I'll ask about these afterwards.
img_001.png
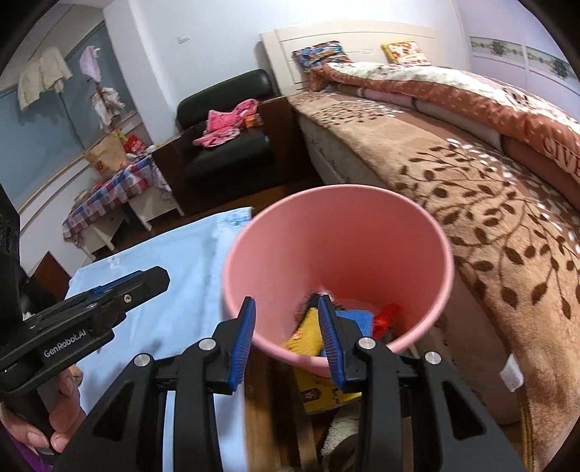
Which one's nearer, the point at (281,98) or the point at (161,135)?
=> The point at (281,98) is nearer the lens.
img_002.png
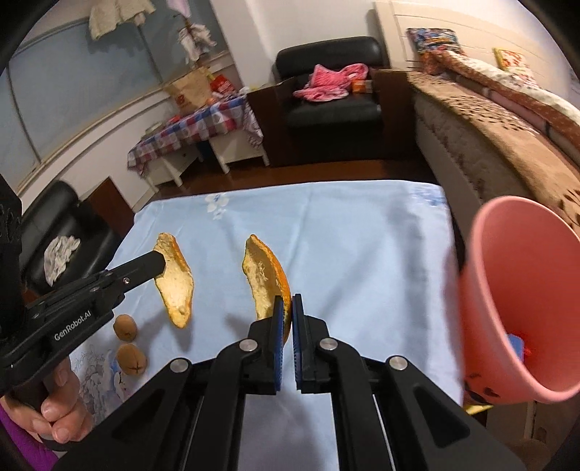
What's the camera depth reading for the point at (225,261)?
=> It's about 0.26 m away.
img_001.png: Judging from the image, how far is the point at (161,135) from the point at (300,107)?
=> The distance is about 1.33 m.
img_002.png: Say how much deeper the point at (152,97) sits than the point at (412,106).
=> It's 0.71 m farther away.
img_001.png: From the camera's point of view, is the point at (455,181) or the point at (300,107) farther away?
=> The point at (300,107) is deeper.
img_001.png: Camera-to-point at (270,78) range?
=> Roughly 1.37 m.
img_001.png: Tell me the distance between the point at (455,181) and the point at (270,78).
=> Just about 1.69 m.
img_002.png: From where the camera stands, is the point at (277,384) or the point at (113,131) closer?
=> That would be the point at (277,384).
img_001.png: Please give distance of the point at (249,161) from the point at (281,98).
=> The distance is about 0.42 m.
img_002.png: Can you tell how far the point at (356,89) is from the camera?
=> About 1.11 m from the camera.
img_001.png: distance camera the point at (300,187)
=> About 1.29 m from the camera.
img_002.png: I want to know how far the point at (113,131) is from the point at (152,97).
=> Roughly 0.59 m.
